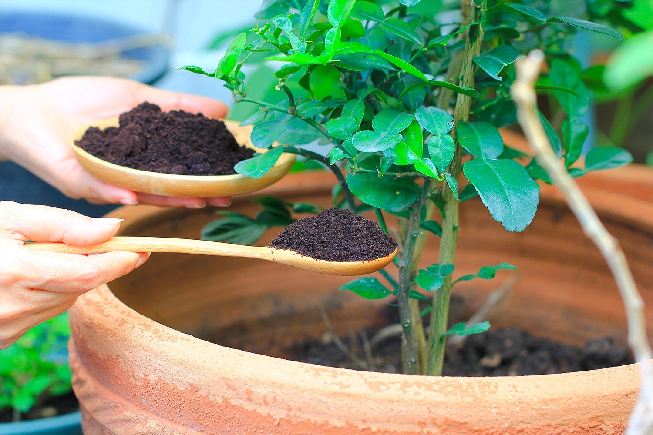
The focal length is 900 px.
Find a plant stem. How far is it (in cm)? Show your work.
Position in the image: (403, 292)
Edges: (410, 373), (424, 182)
Span in pixels = √((424 - 410)² + (373 - 182)²) = 192 px
Real span ≈ 11.6 cm
Depth = focal length · real span / span in pixels = 900 · 11.6 / 192 = 54.4 cm
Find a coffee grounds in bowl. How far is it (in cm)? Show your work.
Position in the image: (166, 143)
Edges: (75, 142), (253, 151)
Span in pixels = √((253 - 75)² + (151 - 142)²) = 178 px
Real span ≈ 11.9 cm
Depth = focal length · real span / span in pixels = 900 · 11.9 / 178 = 60.2 cm
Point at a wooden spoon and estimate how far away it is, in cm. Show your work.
Position in the image: (220, 249)
Edges: (27, 244), (388, 262)
Span in pixels = √((388 - 27)² + (262 - 244)²) = 361 px
Real span ≈ 20.7 cm
Depth = focal length · real span / span in pixels = 900 · 20.7 / 361 = 51.6 cm
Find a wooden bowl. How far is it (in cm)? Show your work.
Position in the image: (181, 181)
Edges: (77, 159), (287, 173)
Span in pixels = √((287 - 77)² + (173 - 159)²) = 210 px
Real span ≈ 13.6 cm
Depth = focal length · real span / span in pixels = 900 · 13.6 / 210 = 58.3 cm
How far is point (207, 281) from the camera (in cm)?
70.5
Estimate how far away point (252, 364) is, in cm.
45.9
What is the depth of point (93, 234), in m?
0.50
